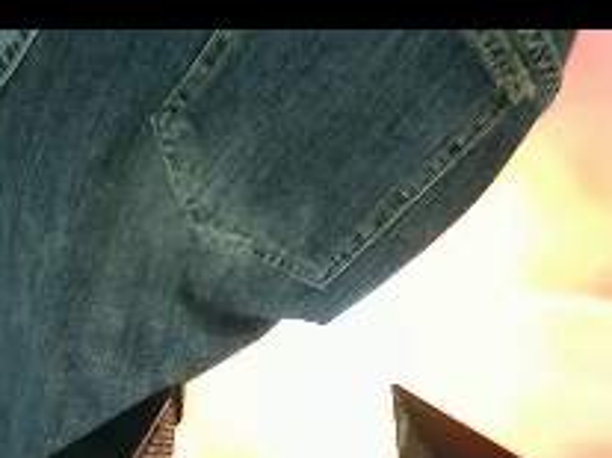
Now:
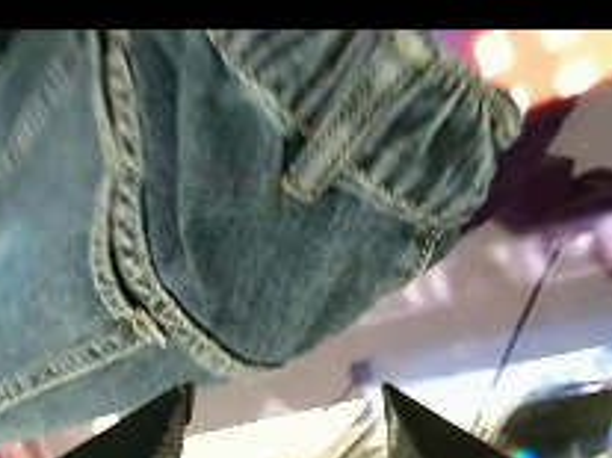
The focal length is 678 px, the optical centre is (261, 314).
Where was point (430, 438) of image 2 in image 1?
on the gripper
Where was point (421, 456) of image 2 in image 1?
on the gripper
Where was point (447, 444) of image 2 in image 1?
on the gripper
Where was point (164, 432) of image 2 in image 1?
on the gripper
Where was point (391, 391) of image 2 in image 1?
on the gripper
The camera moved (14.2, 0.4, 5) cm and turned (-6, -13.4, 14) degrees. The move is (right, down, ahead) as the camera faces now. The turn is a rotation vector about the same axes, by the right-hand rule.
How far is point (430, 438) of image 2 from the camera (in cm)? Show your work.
Same point in image 1: it moves with the camera, so can't triangulate
Depth by eye ≈ 13.2 cm
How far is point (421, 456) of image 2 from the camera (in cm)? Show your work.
Same point in image 1: it moves with the camera, so can't triangulate
Depth by eye ≈ 13.2 cm
